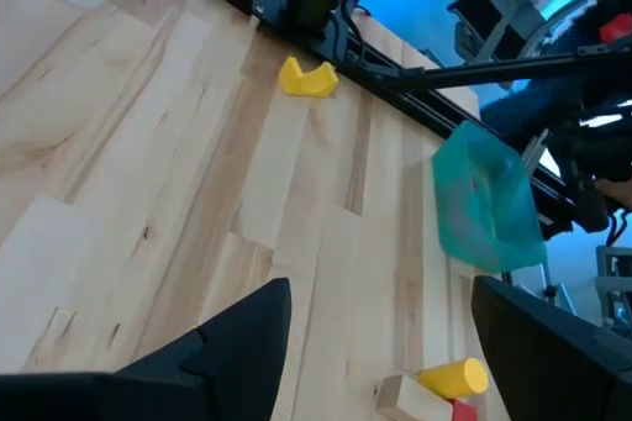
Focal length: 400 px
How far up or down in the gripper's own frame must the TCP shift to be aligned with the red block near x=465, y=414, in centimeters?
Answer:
22.6 centimeters down
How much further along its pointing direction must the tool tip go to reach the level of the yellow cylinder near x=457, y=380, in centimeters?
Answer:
18.3 centimeters
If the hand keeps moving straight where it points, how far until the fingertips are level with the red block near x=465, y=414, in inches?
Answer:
7.2 inches
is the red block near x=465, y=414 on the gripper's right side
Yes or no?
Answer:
yes
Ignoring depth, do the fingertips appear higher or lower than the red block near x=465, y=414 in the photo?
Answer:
higher
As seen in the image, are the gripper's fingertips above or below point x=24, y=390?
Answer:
above
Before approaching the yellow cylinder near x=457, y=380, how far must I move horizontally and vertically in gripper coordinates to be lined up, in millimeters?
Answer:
87 millimeters right and 189 millimeters down
